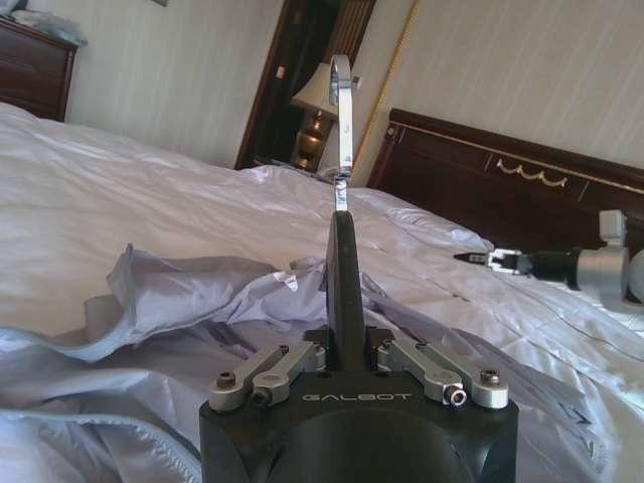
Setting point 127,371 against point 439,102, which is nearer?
point 127,371

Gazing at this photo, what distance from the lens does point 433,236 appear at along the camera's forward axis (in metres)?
1.422

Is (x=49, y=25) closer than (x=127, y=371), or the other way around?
(x=127, y=371)

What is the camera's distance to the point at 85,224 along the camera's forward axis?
61.6 centimetres

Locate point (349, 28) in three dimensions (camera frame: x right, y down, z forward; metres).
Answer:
(0.196, -1.644, 2.968)

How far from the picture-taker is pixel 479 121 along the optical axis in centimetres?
221.9

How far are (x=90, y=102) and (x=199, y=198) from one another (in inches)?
104.34

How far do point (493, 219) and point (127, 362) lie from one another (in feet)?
6.752

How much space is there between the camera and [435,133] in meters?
2.343

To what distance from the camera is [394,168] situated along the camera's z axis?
8.362 feet

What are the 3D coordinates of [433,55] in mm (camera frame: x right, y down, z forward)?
(685, -1195, 2464)

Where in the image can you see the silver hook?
(343, 121)

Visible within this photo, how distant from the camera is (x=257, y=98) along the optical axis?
12.570 ft

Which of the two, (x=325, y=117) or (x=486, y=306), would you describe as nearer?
(x=486, y=306)

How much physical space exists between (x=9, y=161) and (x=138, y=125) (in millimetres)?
2819

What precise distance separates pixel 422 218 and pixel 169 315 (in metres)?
1.765

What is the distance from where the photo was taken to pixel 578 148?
1861mm

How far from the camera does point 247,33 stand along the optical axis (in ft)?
11.705
